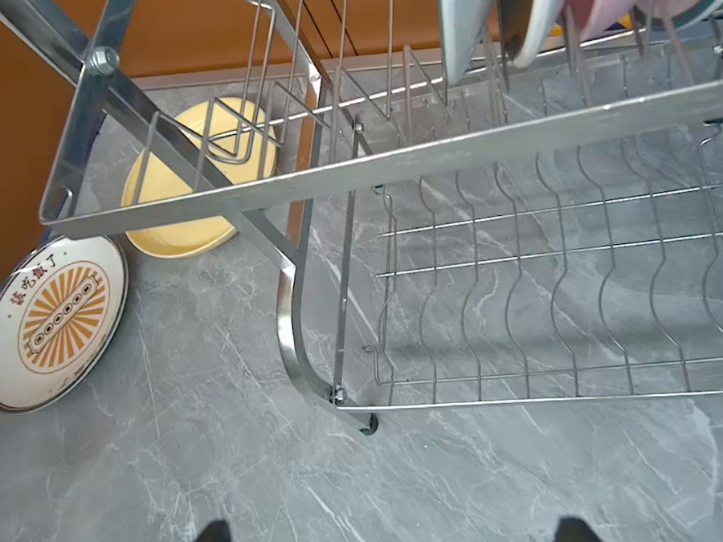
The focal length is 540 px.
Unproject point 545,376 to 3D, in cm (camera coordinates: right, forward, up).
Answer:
(14.4, 42.1, -7.7)

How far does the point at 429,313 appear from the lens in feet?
1.563

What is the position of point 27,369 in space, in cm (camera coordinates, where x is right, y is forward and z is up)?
(-36.0, 61.9, -9.8)

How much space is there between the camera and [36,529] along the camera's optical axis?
54.2cm

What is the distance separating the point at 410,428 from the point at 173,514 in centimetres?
22.3

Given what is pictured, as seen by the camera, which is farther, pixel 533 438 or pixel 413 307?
pixel 413 307

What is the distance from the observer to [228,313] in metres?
0.559

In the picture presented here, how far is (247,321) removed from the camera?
54.7cm

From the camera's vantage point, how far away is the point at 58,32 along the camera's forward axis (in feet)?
0.674

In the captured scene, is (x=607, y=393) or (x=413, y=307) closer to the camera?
(x=607, y=393)

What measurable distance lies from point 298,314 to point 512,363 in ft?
0.607

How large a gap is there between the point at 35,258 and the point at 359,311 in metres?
0.423

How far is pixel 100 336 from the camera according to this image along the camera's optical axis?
1.968 ft

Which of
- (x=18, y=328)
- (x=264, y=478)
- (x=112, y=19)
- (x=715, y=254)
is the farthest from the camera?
(x=18, y=328)

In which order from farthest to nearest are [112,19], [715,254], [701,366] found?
[715,254] > [701,366] > [112,19]

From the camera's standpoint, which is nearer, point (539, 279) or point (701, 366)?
point (701, 366)

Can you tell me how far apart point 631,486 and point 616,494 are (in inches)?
0.43

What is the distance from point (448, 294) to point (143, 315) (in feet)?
1.097

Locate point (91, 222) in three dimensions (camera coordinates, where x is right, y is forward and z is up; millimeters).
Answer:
(-86, 179, 15)

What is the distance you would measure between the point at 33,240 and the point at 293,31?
553 millimetres

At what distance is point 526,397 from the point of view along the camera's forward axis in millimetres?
419

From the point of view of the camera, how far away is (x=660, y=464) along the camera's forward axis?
369 millimetres

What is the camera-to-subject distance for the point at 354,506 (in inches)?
17.26
